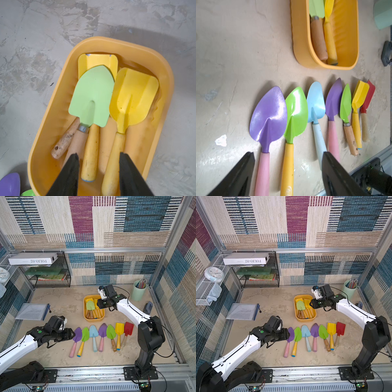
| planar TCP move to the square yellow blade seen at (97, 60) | 0.4 cm left; 2.3 cm up |
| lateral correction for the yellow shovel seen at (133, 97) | 6.0 cm right |
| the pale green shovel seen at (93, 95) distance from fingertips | 14.4 cm |
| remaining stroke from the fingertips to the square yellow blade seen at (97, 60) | 17.0 cm |
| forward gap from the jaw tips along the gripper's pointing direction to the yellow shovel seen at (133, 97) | 13.3 cm |
